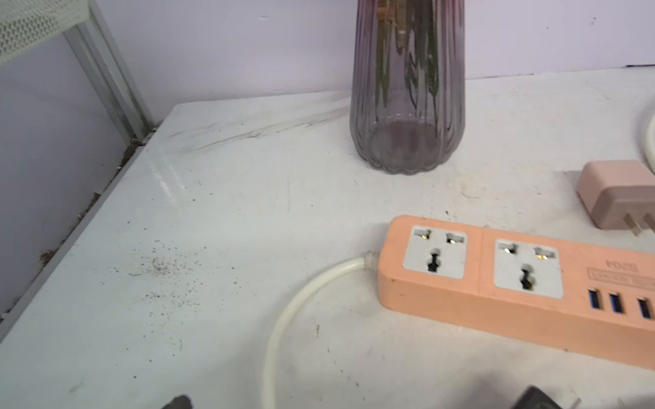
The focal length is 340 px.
est. distance point (485, 389) to point (628, 302) (millimeters):
81
depth at point (181, 36) (millimeters):
413
closer: point (375, 181) or point (357, 322):
point (357, 322)
